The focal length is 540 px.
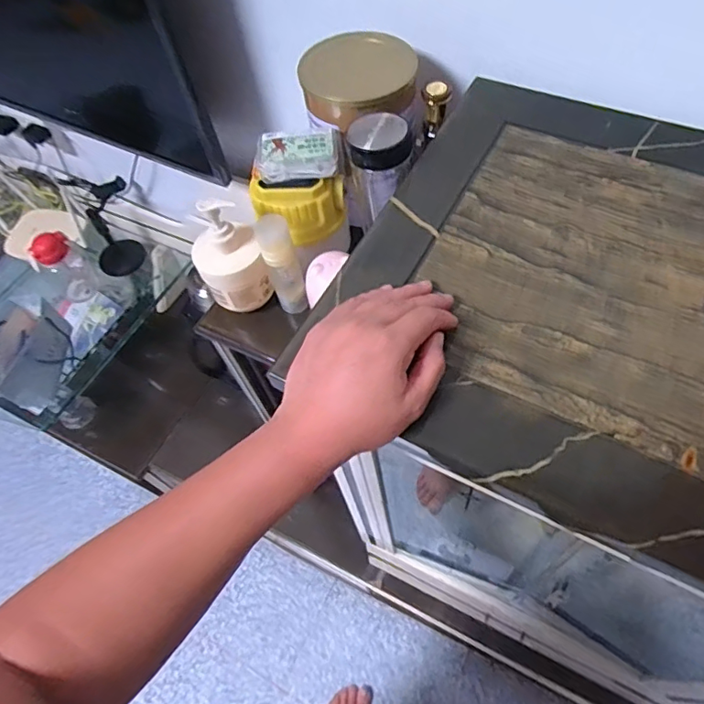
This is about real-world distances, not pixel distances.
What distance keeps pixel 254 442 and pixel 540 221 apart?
0.319 m

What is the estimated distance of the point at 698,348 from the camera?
0.400m

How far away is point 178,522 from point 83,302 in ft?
3.874

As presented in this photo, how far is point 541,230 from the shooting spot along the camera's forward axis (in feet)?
1.551

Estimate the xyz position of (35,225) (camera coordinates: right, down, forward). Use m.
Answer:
(-0.806, -0.326, 1.410)

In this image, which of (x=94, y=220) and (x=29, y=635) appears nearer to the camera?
(x=29, y=635)

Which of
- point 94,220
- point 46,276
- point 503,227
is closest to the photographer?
point 503,227

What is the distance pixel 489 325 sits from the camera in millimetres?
431

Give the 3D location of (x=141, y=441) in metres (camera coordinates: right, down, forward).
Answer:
(-0.553, 0.234, 1.467)

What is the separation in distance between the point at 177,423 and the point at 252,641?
1.873 feet

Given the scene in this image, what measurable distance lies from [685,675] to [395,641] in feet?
2.672

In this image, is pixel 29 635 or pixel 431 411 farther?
pixel 431 411

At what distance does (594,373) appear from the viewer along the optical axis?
398mm

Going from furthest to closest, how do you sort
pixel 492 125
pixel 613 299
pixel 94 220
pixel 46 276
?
pixel 46 276, pixel 94 220, pixel 492 125, pixel 613 299

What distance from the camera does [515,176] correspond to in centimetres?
51.1

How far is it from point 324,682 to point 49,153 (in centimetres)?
135.8

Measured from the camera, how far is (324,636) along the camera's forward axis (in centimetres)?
134.3

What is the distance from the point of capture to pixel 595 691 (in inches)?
37.55

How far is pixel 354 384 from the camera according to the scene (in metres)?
0.358

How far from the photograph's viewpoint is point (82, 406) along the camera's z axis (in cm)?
128.0

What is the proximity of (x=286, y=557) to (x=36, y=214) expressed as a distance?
108.5cm

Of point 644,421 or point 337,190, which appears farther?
point 337,190

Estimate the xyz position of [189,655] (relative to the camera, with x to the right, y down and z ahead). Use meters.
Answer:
(-0.393, 0.740, 1.375)
